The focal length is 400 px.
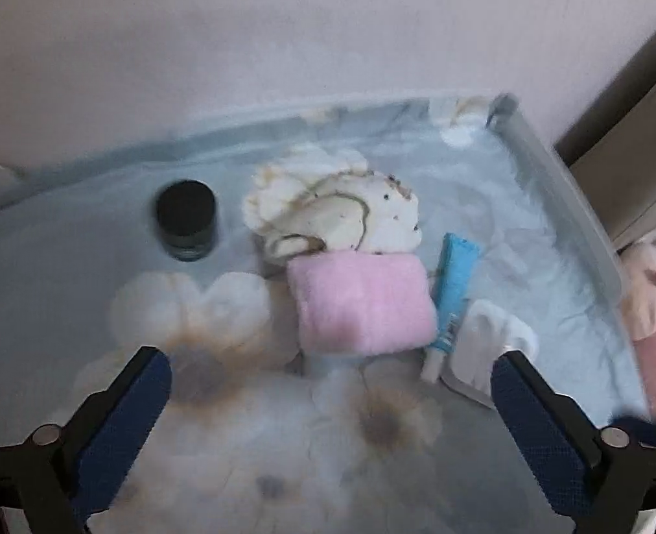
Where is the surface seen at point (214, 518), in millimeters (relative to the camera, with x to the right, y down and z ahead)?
(-61, 134, 175)

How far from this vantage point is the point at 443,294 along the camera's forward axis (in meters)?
0.255

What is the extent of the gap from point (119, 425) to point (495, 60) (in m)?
0.327

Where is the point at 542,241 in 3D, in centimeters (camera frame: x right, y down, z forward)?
(19.2, -2.3, 31.9)

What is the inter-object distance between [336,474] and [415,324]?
9.9 cm

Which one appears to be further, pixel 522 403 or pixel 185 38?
pixel 185 38

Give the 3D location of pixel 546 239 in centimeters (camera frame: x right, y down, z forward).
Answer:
(19.7, -2.4, 32.1)

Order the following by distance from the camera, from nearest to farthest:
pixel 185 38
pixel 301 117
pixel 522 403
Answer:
1. pixel 522 403
2. pixel 185 38
3. pixel 301 117

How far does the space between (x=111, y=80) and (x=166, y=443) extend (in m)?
0.196

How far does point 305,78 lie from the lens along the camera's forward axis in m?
0.231

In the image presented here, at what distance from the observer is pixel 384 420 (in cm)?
22.2

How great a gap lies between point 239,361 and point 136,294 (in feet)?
0.248

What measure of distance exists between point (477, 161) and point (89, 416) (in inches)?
13.91

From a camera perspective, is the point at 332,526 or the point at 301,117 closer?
the point at 332,526

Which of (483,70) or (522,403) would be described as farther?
(483,70)

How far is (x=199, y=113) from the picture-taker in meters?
0.225

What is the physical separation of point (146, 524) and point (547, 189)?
0.400m

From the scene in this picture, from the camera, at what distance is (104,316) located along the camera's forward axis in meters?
0.211

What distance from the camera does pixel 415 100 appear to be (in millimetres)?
283

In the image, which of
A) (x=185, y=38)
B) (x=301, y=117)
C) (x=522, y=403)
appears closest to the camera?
(x=522, y=403)

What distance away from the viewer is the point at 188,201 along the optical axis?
0.220 m

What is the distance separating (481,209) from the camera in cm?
31.2

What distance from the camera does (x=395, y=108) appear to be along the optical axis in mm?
286
